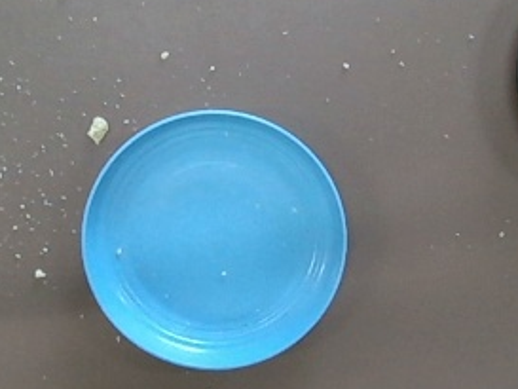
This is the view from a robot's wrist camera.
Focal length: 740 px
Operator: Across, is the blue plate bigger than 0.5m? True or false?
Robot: False
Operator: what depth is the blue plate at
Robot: The blue plate sits about 0.569m away.
